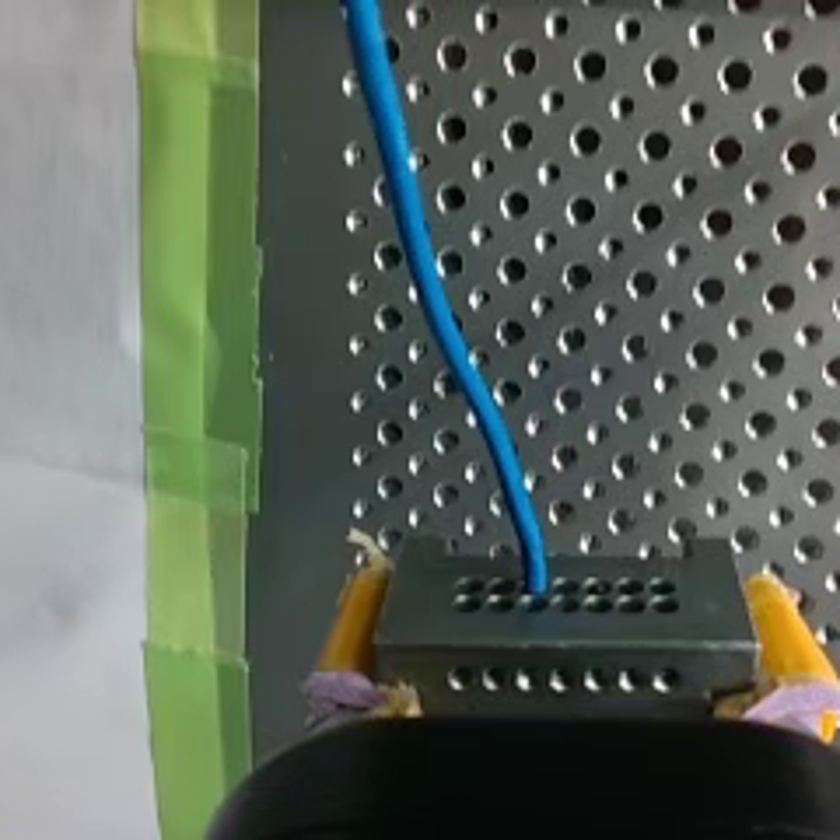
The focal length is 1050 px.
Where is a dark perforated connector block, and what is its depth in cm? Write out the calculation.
Pixel: (635, 642)
Edge pixels: (379, 627), (750, 631)
Size in the image = sqrt((750 - 379)^2 + (631 - 627)^2) = 371 px
True size: about 4.3 cm
Depth = focal length * true size / size in the image = 1050 * 4.3 / 371 = 12.2 cm
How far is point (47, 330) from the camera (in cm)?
37.0
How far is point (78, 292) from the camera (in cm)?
36.0
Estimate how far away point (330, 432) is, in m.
0.36
